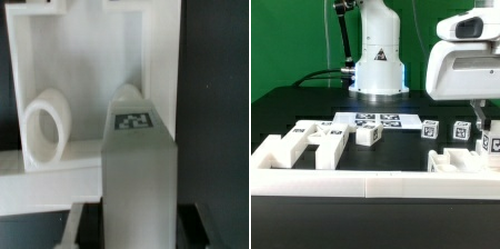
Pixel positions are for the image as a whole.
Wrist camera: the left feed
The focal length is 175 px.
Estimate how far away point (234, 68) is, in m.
0.17
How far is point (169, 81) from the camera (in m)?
0.14
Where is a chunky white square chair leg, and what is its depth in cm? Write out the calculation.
Pixel: (139, 183)
Opposite edges: (102, 174), (176, 174)
Size in pixels = 176 - 102 = 74 px
Real size ≈ 3.0 cm
Depth = focal length · real size / size in pixels = 175 · 3.0 / 74 = 7.1 cm
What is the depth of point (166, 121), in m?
0.15
